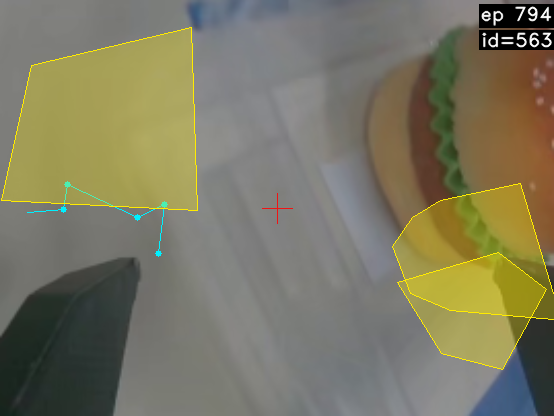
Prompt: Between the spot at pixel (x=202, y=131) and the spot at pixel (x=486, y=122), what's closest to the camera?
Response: spot at pixel (x=202, y=131)

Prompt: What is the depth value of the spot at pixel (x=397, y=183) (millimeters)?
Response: 198

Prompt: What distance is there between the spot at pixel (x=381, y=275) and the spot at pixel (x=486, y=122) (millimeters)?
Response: 65

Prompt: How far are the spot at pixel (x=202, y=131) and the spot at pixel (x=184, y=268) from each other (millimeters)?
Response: 41

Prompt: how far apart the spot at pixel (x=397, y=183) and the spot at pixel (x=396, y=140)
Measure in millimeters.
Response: 16

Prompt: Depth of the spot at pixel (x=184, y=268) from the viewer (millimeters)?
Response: 142

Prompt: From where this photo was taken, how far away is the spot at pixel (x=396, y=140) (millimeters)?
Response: 198

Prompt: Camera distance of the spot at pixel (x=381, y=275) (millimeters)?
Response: 191

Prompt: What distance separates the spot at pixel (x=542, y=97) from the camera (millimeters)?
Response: 176

